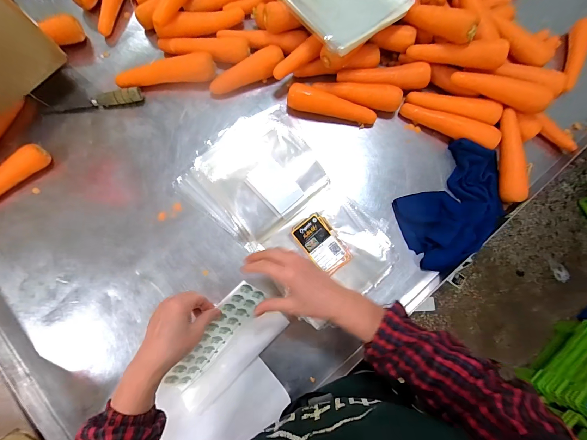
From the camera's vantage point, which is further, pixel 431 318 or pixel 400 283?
pixel 431 318

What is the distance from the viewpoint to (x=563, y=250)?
6.164 ft

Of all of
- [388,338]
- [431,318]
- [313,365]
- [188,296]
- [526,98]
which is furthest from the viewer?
[431,318]

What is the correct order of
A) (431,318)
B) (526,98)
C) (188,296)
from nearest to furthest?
1. (188,296)
2. (526,98)
3. (431,318)

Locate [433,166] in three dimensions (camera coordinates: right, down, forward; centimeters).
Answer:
(29.7, -11.5, 59.5)

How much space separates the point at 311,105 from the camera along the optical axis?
0.59 meters

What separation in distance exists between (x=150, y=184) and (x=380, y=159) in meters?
0.47

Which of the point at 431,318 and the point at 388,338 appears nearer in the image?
the point at 388,338

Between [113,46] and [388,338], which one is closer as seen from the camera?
[388,338]

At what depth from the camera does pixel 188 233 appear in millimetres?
553

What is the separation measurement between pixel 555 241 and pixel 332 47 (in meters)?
2.19

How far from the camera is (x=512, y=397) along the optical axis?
0.29 m

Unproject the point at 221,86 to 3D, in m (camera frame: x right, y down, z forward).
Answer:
(-0.152, -0.281, 0.592)

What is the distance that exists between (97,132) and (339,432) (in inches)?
26.04

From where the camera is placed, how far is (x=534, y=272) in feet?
5.78

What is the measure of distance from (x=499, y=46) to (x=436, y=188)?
0.936ft

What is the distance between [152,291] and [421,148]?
61.8 centimetres

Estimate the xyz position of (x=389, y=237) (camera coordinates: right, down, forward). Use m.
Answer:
(0.191, 0.035, 0.553)

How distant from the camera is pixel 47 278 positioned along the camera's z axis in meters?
0.52

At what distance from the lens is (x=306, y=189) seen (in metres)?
0.53

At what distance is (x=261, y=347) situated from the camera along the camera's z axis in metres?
0.50

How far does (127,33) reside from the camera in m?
0.62

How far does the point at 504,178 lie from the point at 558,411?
4.515 ft
